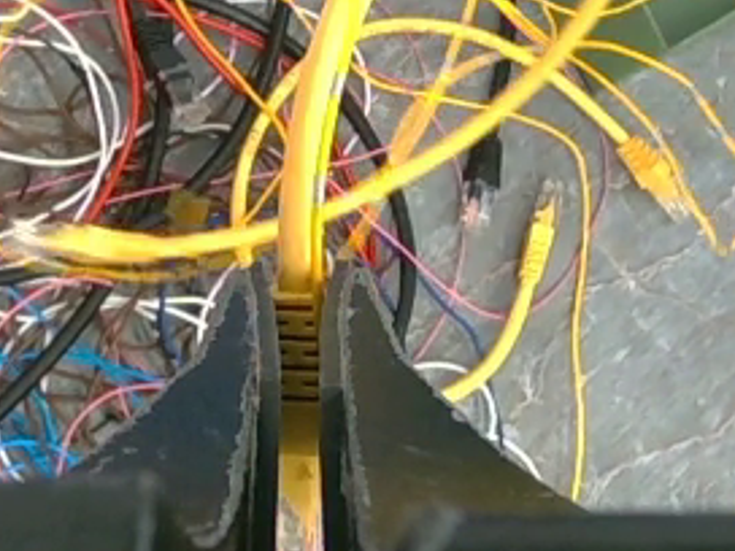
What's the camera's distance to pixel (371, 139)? 41.1cm.
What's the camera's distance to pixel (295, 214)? 14.6cm.
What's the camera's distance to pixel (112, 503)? 3.6cm.
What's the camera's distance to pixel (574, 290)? 44.6cm.
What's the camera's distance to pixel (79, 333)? 35.6cm.
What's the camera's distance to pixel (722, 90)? 49.2cm.
